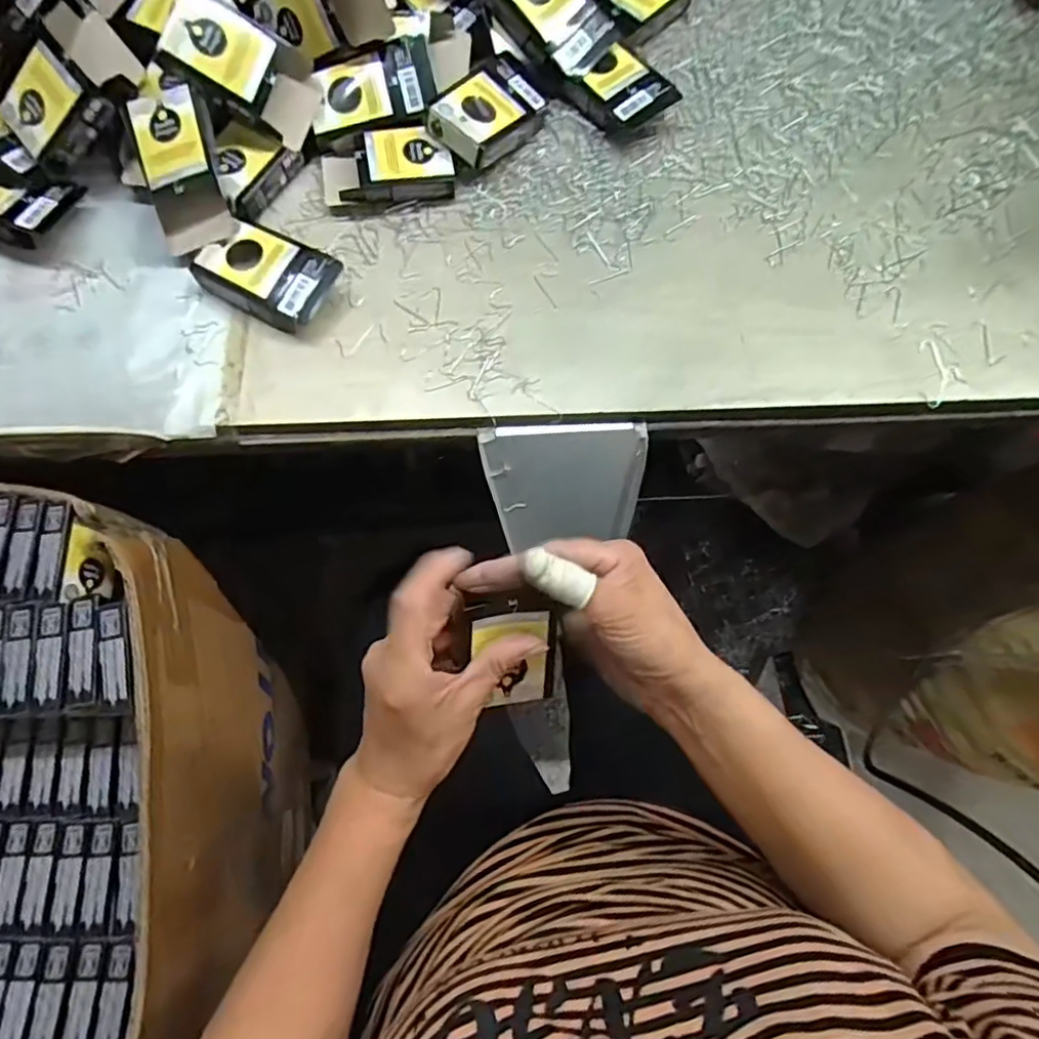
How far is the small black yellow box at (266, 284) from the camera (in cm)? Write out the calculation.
Opposite edges: (202, 248), (318, 308)
Actual span ≈ 9.3 cm
Span in the image = √((318 − 202)² + (308 − 248)²) = 131 px
Focal length ≈ 620 px
Depth = focal length × actual span ÷ span in the image = 620 × 9.3 ÷ 131 = 44.0 cm
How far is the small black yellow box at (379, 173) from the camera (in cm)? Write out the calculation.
Opposite edges: (321, 175), (453, 160)
Actual span ≈ 9.9 cm
Span in the image = √((453 − 321)² + (175 − 160)²) = 133 px
Depth = focal length × actual span ÷ span in the image = 620 × 9.9 ÷ 133 = 46.2 cm
